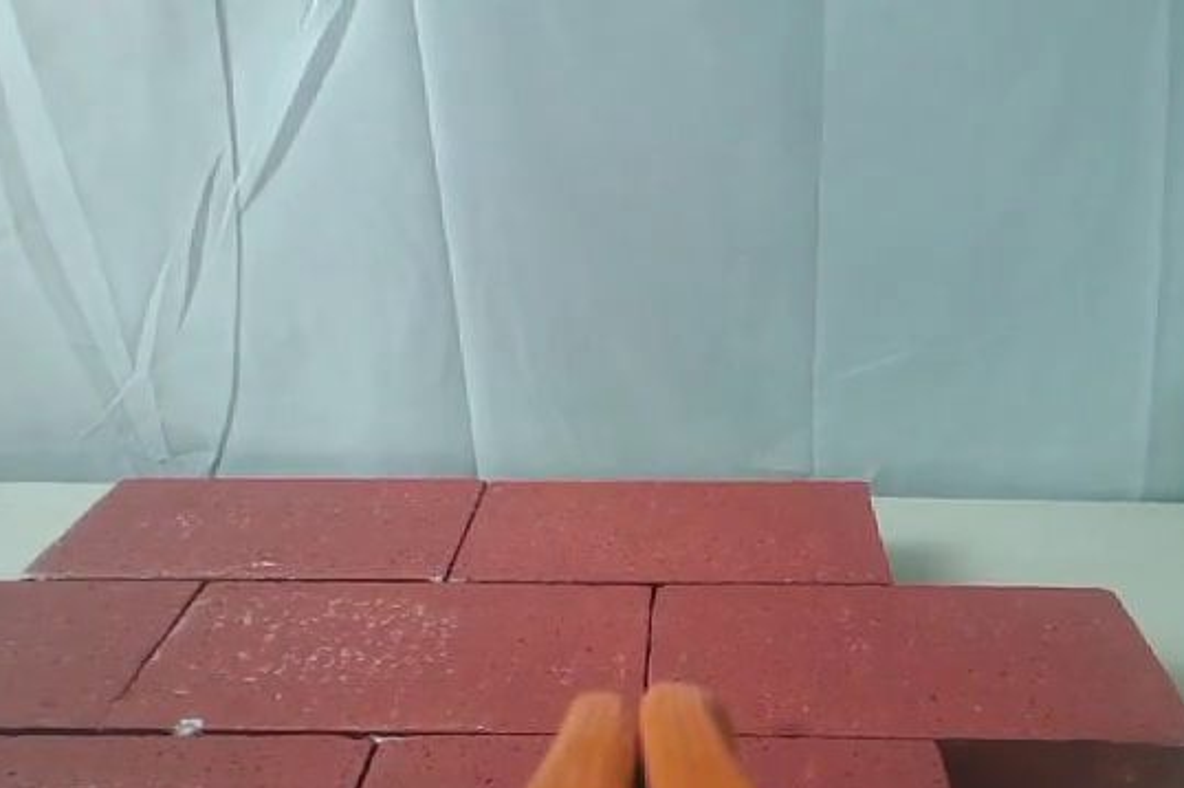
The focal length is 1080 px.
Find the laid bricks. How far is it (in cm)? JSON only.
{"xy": [388, 650], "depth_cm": 52.9}
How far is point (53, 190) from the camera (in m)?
0.747
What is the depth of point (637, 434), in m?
0.781
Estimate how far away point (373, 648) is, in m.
0.532
